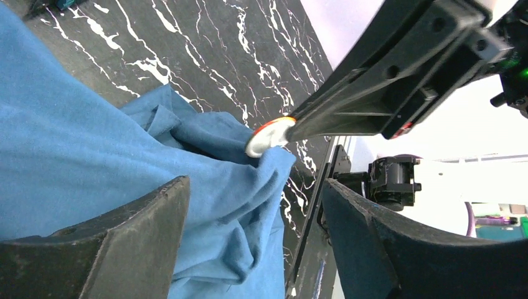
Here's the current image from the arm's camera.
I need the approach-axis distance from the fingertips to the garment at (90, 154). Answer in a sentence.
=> Counting only the direction the gripper points, the garment at (90, 154) is ahead of the jaw tips by 0.006 m.
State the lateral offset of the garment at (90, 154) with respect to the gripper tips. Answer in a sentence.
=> The left/right gap between the gripper fingers and the garment at (90, 154) measures 0.086 m to the left.
